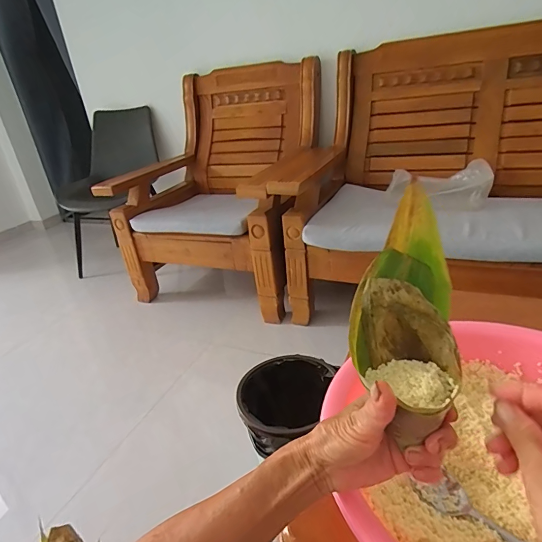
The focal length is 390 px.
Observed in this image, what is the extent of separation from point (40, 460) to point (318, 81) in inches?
68.97

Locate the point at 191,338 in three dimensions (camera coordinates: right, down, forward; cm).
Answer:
(-31.4, 26.4, 151.4)

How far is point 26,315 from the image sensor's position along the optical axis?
1.83 metres

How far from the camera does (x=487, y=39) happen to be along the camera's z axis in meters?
1.36

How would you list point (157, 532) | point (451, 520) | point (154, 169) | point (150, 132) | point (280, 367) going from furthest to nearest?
point (150, 132)
point (154, 169)
point (280, 367)
point (451, 520)
point (157, 532)

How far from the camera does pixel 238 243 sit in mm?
1436

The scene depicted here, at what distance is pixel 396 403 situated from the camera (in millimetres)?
273

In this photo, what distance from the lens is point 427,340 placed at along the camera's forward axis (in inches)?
12.66

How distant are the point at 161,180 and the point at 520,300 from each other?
5.370 feet

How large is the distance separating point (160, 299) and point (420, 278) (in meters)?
1.63

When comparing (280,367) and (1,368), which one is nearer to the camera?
(280,367)

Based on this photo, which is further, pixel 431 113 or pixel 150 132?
pixel 150 132

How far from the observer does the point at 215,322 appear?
1.56 m

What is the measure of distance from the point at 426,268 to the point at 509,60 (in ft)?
4.60

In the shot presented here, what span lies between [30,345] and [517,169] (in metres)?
2.00

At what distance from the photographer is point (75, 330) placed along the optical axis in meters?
1.71

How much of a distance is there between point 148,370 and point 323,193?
38.28 inches

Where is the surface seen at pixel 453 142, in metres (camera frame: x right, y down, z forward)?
(0.693, -0.487, 1.464)

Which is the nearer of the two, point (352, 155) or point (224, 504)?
point (224, 504)

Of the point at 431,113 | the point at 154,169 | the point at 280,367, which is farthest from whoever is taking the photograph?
the point at 154,169

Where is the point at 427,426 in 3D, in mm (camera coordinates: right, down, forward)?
(114, 113, 281)

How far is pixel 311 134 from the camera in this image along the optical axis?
5.552 feet

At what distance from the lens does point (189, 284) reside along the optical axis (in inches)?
83.80
